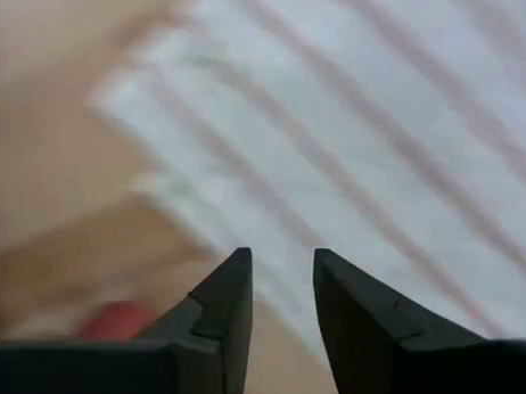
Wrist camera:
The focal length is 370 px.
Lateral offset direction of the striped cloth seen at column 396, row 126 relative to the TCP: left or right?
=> right
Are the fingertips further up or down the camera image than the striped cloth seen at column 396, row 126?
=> down
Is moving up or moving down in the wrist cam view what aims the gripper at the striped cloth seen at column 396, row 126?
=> up
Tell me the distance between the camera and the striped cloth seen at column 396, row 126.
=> 18.7 centimetres
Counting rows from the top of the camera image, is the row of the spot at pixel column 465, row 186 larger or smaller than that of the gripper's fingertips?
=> smaller
